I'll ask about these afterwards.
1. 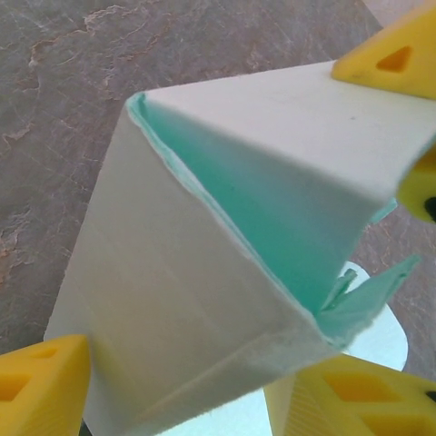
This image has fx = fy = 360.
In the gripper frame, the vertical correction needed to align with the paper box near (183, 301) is 3.5 cm up.
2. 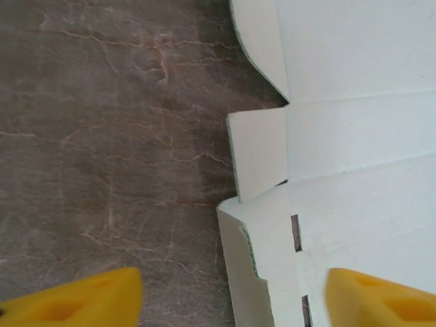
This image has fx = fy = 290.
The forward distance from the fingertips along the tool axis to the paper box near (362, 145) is 9.0 cm.
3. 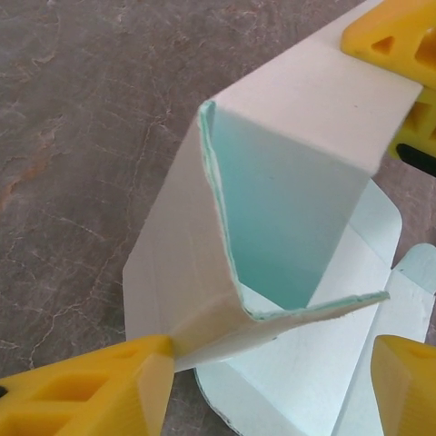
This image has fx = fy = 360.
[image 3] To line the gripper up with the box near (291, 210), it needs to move 0.4 cm right.
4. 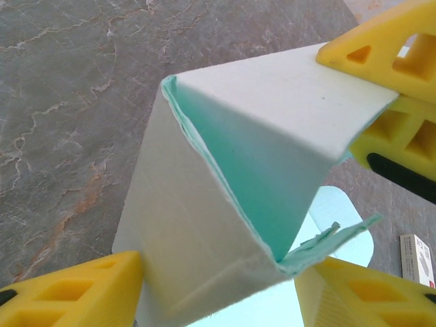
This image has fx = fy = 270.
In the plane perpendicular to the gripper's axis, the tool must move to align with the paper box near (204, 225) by 0.3 cm left and 3.3 cm up.
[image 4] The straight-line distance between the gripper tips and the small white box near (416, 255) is 28.3 cm.
